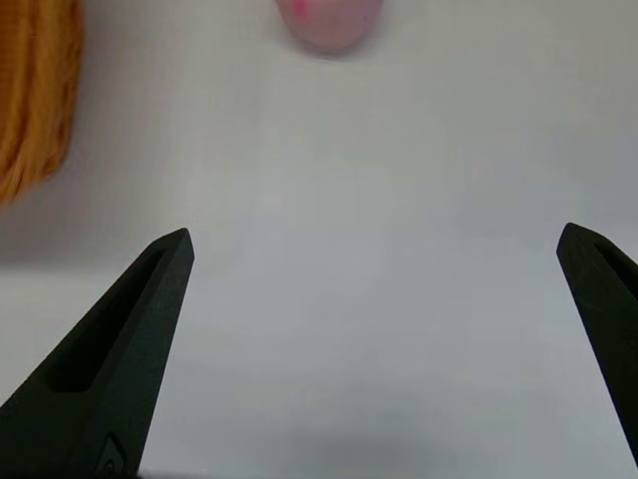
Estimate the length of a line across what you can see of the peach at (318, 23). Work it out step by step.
Physical size ≈ 5.5 cm
Opposite edges: (283, 23), (375, 23)
Size in the image = 375 − 283 = 92 px
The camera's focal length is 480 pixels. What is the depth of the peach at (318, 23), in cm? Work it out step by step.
Depth = focal length × physical size / size in the image = 480 × 5.5 / 92 = 28.7 cm
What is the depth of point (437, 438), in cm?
28.5
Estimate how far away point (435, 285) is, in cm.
29.6
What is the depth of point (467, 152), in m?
0.306
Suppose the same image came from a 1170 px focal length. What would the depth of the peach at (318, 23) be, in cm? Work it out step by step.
Depth = focal length × physical size / size in the image = 1170 × 5.5 / 92 = 69.9 cm
